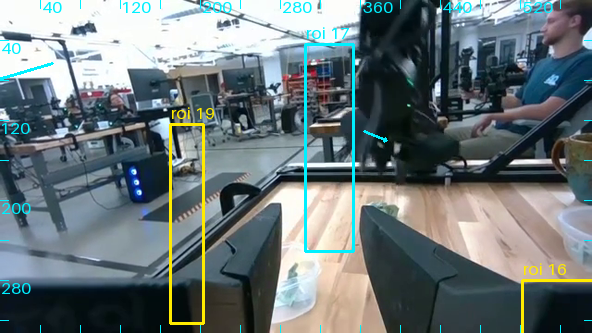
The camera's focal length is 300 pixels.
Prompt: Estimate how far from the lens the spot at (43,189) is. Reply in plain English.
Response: In camera coordinates, the spot at (43,189) has a depth of 2.79 meters.

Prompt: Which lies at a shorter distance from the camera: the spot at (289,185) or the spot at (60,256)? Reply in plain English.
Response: Measured from the camera, the closer of the spot at (289,185) and the spot at (60,256) is the spot at (289,185).

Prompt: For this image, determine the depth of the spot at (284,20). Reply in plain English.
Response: The range from the camera to the spot at (284,20) is 5.36 meters.

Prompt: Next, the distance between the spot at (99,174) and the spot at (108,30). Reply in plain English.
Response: The actual distance between the spot at (99,174) and the spot at (108,30) is close to 2.67 meters.

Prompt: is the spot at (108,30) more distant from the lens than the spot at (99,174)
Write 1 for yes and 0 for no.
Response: 1

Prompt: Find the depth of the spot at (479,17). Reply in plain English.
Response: The range from the camera to the spot at (479,17) is 4.44 meters.

